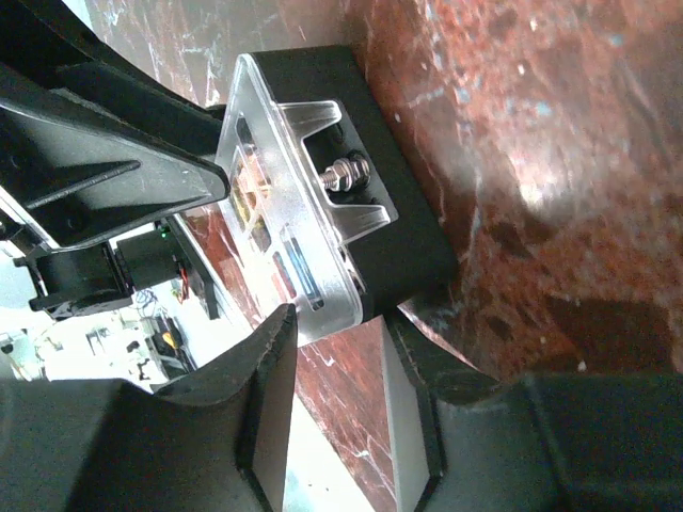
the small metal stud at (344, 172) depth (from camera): 11.8 centimetres
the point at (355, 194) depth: 12.4 centimetres
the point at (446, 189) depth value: 11.9 centimetres
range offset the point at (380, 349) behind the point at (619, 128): 10.6 centimetres
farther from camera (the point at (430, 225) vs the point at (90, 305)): The point at (90, 305)
